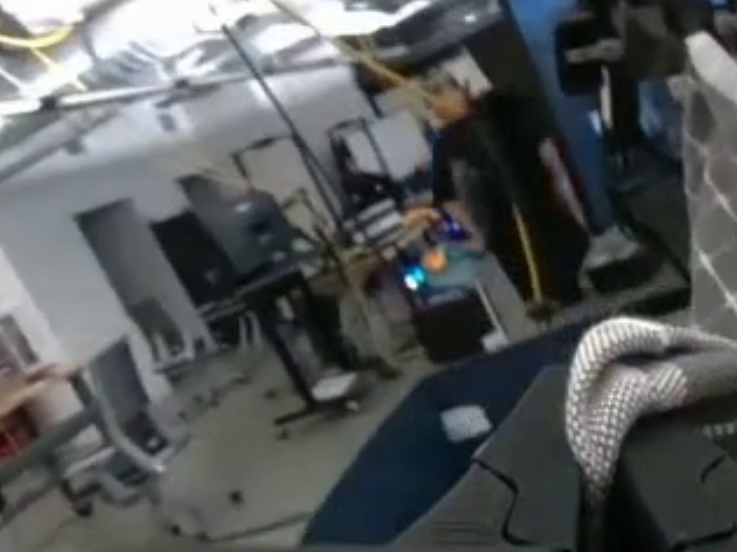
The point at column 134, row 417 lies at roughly 454.6 cm from the camera.
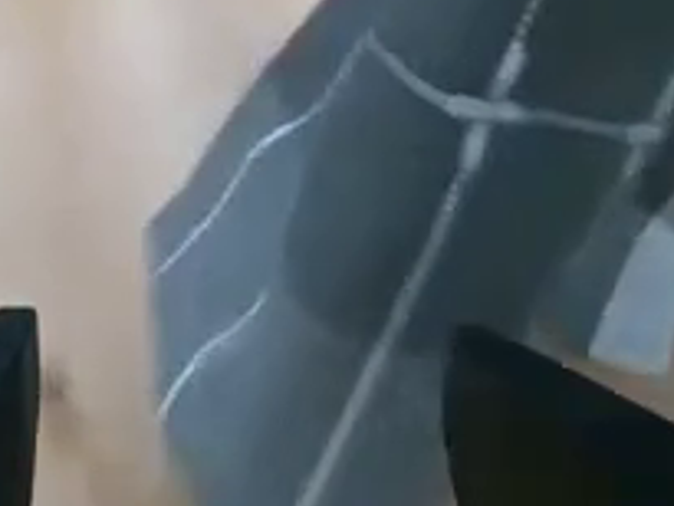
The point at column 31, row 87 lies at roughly 30.3 cm from the camera.
